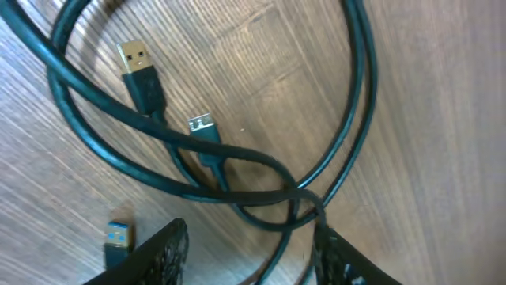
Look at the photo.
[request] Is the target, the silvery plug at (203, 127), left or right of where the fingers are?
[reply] Looks like left.
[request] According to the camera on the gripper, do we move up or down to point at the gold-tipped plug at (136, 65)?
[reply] That's a move up.
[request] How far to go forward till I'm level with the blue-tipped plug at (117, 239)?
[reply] It's 3.2cm.
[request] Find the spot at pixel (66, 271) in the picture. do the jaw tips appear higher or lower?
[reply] The jaw tips are higher in the picture.
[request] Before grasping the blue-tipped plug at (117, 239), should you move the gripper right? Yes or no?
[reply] No
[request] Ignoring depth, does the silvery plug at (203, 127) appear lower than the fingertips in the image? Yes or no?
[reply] No.
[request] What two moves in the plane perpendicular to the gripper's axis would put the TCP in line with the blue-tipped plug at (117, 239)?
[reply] It's 7.4cm to the left and 3.7cm down.
